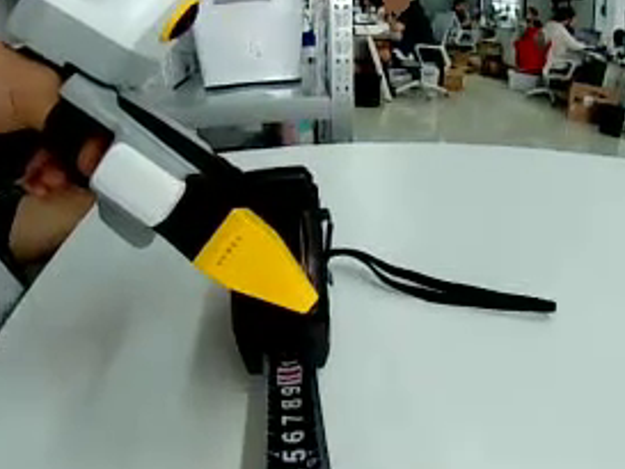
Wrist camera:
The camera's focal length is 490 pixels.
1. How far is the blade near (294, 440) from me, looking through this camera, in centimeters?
around 14.8 cm
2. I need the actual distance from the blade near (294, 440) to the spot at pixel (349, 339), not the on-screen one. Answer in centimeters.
around 10.9 cm
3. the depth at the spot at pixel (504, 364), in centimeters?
around 23.1 cm
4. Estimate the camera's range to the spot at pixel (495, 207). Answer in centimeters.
around 40.7 cm
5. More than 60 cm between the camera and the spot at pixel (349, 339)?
no
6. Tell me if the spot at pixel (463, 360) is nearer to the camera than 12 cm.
no
